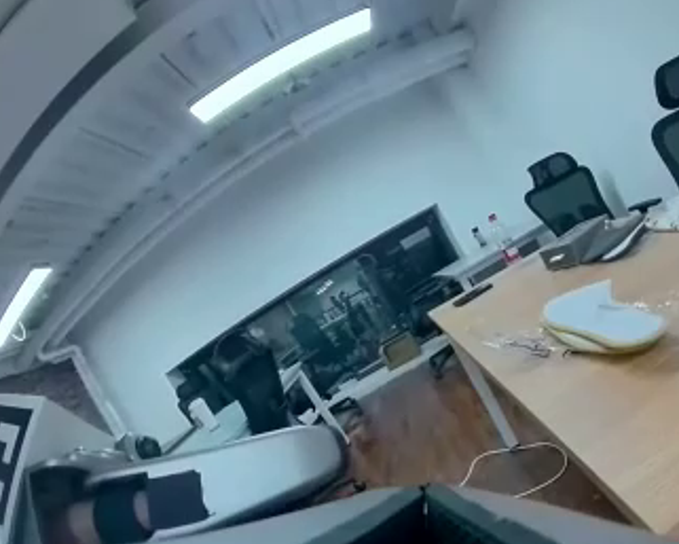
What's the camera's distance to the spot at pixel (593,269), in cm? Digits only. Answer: 61
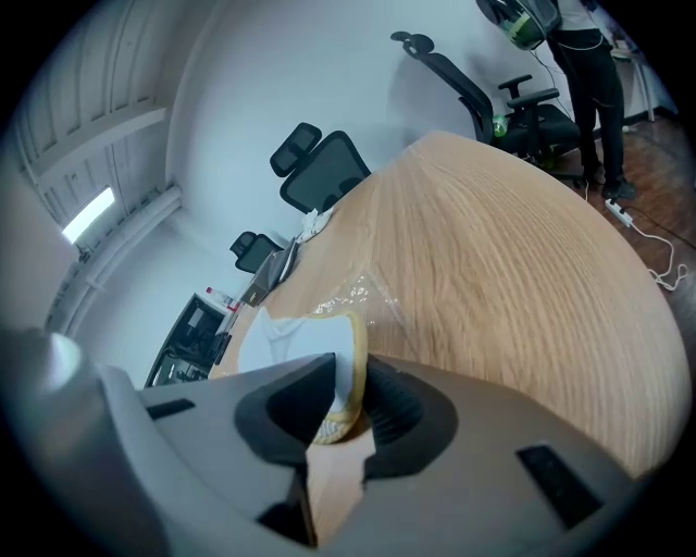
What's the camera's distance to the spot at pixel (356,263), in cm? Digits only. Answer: 23
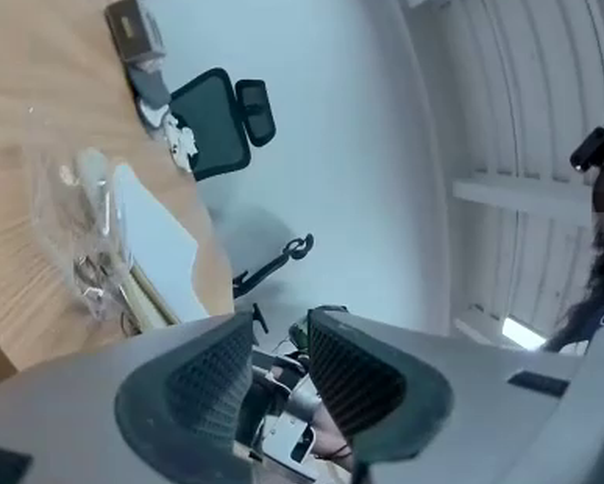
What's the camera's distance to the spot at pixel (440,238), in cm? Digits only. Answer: 230
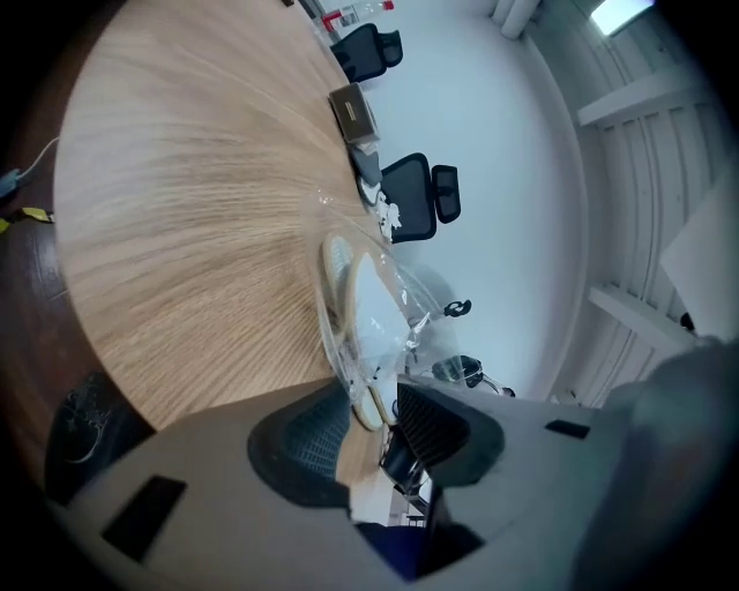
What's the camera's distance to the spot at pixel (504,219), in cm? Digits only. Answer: 122
